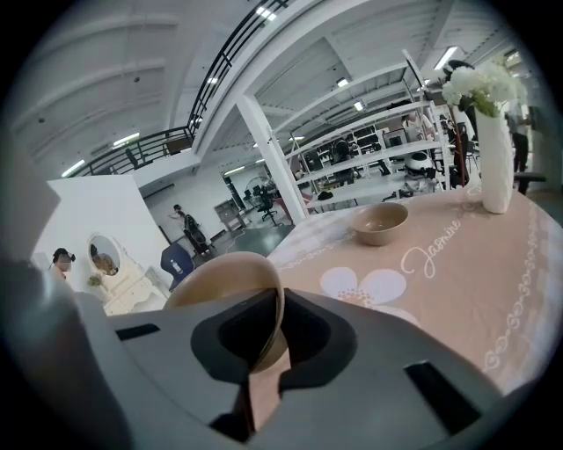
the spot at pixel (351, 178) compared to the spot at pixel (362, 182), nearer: the spot at pixel (362, 182)
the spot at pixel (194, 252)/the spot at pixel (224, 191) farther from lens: the spot at pixel (224, 191)
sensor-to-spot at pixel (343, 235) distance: 0.31 m
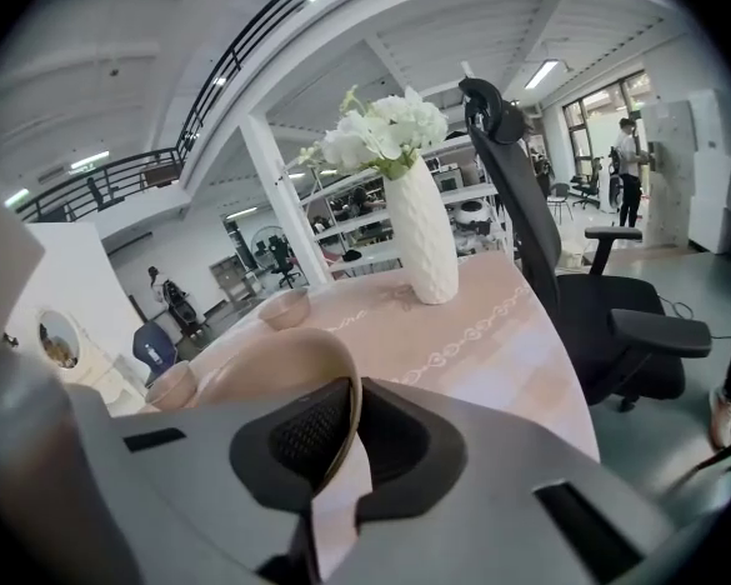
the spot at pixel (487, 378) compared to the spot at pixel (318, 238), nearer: the spot at pixel (487, 378)
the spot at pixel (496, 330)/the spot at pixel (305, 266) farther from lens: the spot at pixel (305, 266)
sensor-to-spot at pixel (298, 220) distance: 1.99 m
